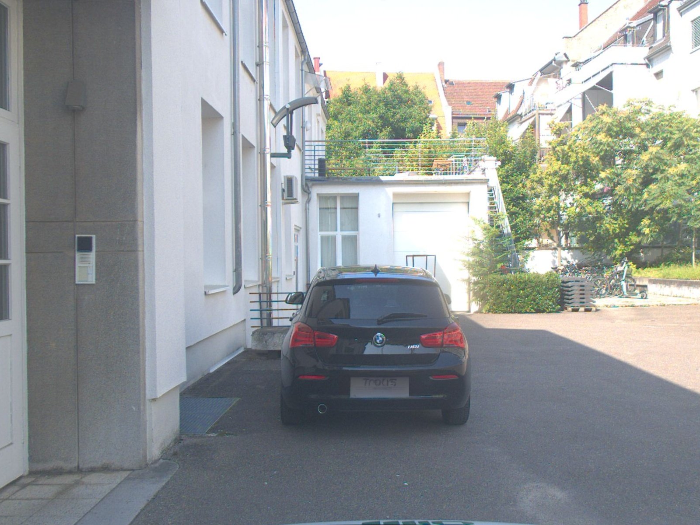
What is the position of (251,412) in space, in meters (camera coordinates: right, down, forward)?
(-0.99, 1.44, 7.19)

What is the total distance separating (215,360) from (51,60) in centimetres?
542

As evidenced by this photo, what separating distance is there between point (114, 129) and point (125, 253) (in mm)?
842

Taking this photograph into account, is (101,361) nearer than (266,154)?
Yes

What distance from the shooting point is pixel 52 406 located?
5.05m

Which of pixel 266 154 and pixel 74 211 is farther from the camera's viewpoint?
pixel 266 154

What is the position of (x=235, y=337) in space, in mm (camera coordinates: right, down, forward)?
(-1790, 1121, 11185)

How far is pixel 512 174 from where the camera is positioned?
1323 inches

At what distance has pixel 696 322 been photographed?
16.2m

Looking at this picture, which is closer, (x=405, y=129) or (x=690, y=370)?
(x=690, y=370)

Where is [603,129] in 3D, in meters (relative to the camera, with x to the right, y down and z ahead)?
(10.06, -5.02, 27.59)

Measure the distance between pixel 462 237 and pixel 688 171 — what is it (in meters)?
11.7

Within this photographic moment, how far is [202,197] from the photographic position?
10.3 meters

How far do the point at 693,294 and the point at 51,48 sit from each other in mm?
22674

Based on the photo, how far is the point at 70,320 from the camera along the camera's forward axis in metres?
5.09

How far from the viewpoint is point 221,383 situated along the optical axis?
8743mm

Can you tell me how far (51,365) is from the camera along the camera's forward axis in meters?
5.04

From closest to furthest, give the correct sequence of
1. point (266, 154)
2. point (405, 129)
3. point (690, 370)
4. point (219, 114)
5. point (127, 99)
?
point (127, 99), point (690, 370), point (219, 114), point (266, 154), point (405, 129)

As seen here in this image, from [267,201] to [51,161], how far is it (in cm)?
827

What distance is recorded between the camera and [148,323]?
5.23m

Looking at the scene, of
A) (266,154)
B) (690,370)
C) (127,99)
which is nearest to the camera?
(127,99)

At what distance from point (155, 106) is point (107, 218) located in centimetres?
85

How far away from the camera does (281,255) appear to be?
16082mm
